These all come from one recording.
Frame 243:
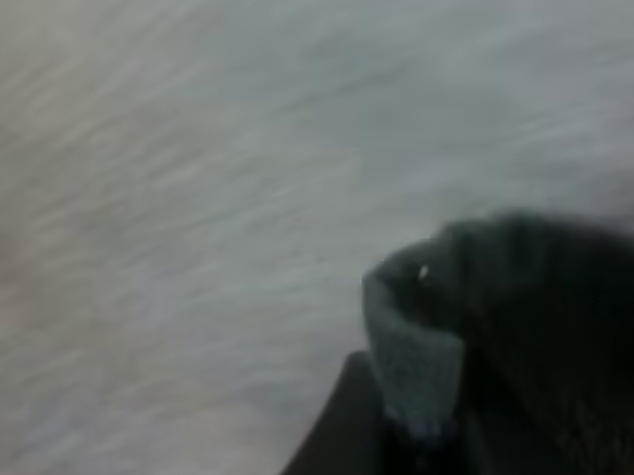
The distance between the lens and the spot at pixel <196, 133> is 0.251 m.
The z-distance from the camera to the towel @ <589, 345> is 0.205 m.
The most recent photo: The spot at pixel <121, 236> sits 0.255 m from the camera.
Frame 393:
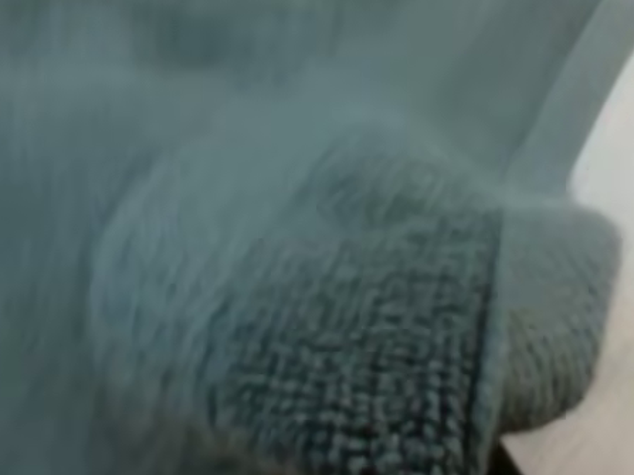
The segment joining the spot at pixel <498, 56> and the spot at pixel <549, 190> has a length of 0.035 m.
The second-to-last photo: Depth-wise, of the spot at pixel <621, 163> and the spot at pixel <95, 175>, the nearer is the spot at pixel <621, 163>.
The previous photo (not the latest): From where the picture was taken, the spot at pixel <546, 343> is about 0.209 m away.
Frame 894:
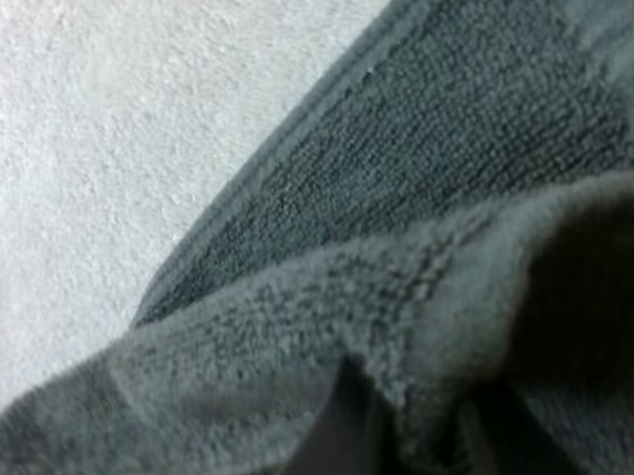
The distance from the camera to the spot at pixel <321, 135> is 0.230 m.
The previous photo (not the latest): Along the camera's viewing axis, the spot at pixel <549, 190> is 0.203 m out.
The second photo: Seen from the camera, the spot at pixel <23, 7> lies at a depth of 0.199 m.
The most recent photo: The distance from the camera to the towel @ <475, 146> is 0.190 m.
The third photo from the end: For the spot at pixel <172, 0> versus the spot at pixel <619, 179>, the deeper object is the spot at pixel <172, 0>.
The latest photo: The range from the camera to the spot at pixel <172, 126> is 0.286 m.
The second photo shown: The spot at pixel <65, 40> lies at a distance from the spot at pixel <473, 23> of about 0.094 m.
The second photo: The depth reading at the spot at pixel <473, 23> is 0.207 m.
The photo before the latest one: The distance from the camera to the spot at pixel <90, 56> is 0.197 m.
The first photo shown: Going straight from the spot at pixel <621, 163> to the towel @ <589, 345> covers 0.044 m.
